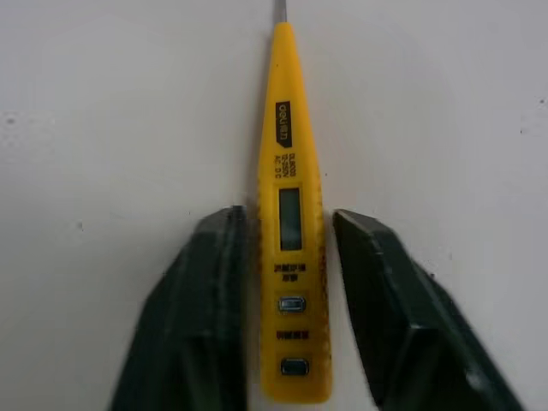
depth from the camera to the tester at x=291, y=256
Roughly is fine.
9 centimeters
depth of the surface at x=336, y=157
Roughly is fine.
10 centimeters
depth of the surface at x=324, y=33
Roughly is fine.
11 centimeters
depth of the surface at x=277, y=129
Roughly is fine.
10 centimeters
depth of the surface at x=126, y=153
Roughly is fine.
10 centimeters
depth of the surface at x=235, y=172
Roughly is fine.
10 centimeters
